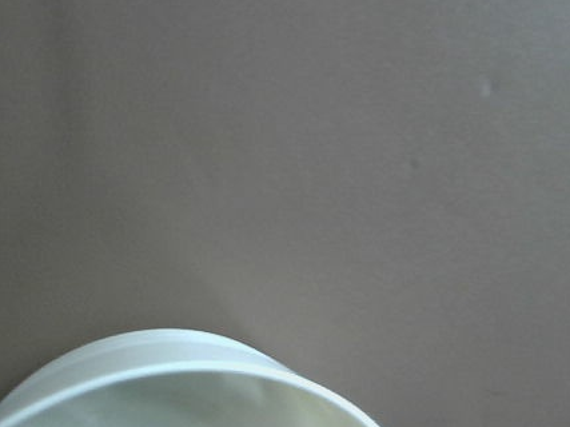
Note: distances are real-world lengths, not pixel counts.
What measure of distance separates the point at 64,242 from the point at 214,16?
70mm

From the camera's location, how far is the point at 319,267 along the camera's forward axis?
18.0cm

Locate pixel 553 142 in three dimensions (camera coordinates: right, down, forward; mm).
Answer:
(80, -21, 193)

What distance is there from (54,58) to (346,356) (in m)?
0.12

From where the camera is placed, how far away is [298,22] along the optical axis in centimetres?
16.4

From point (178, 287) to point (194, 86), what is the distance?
55mm

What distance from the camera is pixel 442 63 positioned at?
177 millimetres

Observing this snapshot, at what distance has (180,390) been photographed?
0.557 feet

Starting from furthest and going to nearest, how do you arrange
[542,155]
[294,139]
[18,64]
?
[542,155] → [294,139] → [18,64]

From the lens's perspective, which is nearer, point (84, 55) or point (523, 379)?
point (84, 55)

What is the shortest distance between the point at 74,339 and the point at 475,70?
0.14 meters

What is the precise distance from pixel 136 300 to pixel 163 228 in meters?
0.02

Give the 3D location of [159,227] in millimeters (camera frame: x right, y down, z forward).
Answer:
(-34, 4, 164)

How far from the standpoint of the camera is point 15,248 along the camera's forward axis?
15.7cm

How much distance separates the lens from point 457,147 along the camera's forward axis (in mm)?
184

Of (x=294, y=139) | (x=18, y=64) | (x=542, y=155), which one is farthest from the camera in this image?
(x=542, y=155)

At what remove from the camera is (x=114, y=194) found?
0.16m

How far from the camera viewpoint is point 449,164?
0.18m

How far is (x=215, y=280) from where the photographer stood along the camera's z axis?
0.567 ft

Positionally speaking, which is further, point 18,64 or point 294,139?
point 294,139

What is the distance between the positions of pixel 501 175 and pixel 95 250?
12.0 cm

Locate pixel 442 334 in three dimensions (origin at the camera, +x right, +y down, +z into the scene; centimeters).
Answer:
(4.8, 3.7, 19.5)
